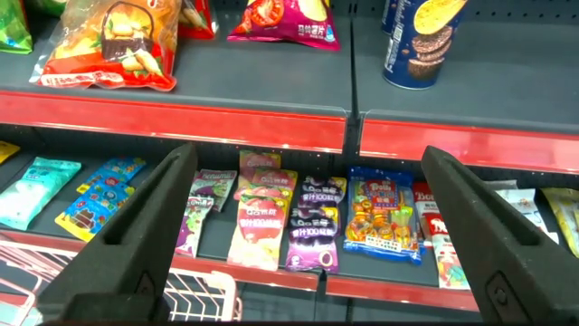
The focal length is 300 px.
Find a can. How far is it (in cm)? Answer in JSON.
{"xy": [427, 18], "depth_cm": 31.2}
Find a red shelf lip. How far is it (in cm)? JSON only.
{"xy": [182, 121], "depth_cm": 35.4}
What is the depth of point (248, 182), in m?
0.74
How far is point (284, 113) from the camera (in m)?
0.34
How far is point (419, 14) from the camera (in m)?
0.31
